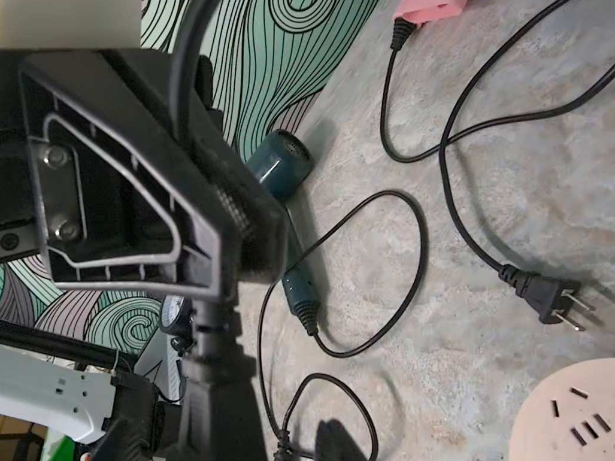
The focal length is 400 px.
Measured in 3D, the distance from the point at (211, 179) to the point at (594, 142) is 12.0 in.
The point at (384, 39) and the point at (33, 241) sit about 20.0 in from each other.
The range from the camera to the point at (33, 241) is 4.7 in.
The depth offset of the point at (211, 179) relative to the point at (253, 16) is -19.9 in.
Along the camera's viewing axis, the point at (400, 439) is 13.4 in out.
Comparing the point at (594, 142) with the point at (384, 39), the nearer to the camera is the point at (594, 142).
